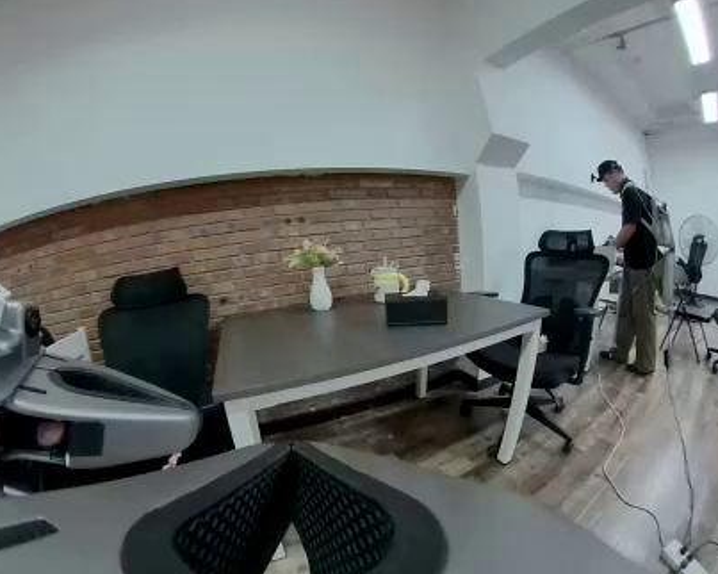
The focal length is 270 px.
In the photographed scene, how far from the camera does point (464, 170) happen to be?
163.6 centimetres

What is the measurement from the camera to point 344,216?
1.459 meters

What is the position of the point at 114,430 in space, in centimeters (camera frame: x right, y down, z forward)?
(-11.1, 6.7, 8.2)

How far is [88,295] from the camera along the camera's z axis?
0.893 m

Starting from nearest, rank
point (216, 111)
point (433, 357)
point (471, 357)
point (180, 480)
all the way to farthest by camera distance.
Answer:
point (180, 480) < point (433, 357) < point (216, 111) < point (471, 357)

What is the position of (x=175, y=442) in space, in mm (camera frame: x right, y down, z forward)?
(-97, 85, 109)

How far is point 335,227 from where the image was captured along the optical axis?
1442mm

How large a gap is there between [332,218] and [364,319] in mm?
653

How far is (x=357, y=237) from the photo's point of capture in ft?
4.933

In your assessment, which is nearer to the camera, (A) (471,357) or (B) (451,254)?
(A) (471,357)

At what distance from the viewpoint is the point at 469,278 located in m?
1.799

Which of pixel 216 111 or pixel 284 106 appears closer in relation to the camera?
pixel 216 111

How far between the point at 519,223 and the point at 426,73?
1130 millimetres

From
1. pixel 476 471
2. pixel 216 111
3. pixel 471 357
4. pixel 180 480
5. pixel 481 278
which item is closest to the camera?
pixel 180 480

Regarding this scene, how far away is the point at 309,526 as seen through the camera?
0.081m

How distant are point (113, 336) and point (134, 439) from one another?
1.159m

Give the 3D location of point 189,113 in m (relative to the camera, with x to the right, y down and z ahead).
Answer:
(-0.709, -0.806, 0.943)

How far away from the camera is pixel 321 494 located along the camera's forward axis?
0.261 feet

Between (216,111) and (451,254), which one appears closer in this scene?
(216,111)

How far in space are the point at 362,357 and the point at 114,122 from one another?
4.648ft

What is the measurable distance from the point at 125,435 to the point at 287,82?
4.940 ft

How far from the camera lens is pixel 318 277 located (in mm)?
1222

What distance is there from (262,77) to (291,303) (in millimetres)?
1149
